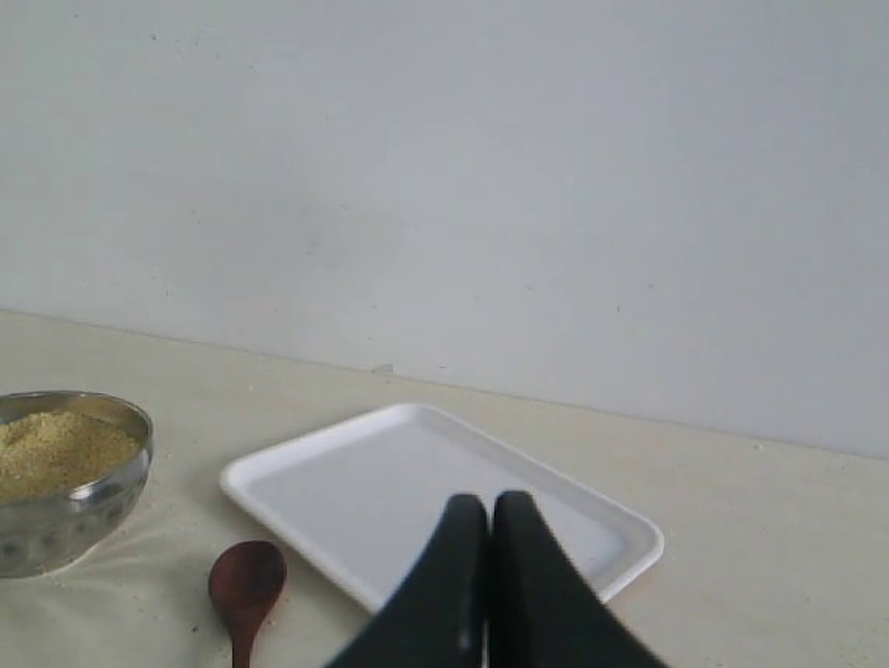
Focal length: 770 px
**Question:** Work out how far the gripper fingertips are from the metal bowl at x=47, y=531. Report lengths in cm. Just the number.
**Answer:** 36

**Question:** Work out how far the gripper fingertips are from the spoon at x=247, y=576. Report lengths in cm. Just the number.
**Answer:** 35

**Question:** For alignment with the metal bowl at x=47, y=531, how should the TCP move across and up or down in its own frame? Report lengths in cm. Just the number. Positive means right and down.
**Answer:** [-22, 16]

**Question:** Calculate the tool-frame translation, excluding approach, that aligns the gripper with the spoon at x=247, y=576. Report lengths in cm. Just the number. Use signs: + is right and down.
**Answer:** [-13, 20]

